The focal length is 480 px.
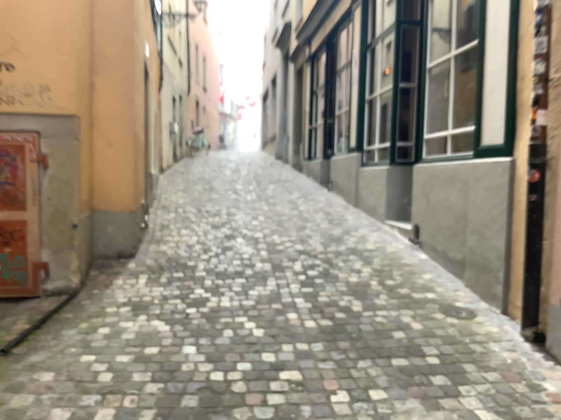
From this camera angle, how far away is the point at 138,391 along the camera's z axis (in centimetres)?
238

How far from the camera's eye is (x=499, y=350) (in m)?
2.98

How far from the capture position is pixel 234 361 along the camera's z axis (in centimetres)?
275

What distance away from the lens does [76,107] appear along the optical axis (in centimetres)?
375

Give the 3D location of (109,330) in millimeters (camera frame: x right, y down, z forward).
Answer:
(-1064, 769, 3037)

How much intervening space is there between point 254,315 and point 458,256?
1.95m

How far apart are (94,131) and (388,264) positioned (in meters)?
3.05

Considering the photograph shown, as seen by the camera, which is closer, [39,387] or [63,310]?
[39,387]

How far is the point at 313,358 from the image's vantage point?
9.22 ft

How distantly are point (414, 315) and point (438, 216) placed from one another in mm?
1486

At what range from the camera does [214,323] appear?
3.22 metres

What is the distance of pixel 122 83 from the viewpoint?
178 inches

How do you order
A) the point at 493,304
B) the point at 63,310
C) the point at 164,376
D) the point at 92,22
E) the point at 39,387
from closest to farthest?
the point at 39,387
the point at 164,376
the point at 63,310
the point at 493,304
the point at 92,22

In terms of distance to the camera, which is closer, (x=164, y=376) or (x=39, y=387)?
(x=39, y=387)

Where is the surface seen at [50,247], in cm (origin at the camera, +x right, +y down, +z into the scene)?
(-177, 29, 374)

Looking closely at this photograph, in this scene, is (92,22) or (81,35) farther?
(92,22)

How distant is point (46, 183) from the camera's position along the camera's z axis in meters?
3.70

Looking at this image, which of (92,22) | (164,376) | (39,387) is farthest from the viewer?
(92,22)

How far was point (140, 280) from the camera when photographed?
4043 millimetres

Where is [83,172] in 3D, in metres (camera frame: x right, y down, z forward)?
(-1.63, -0.32, 4.02)

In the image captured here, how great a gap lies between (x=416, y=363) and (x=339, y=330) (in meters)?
0.57

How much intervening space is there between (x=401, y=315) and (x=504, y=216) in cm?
106

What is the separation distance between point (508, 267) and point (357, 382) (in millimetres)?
1626
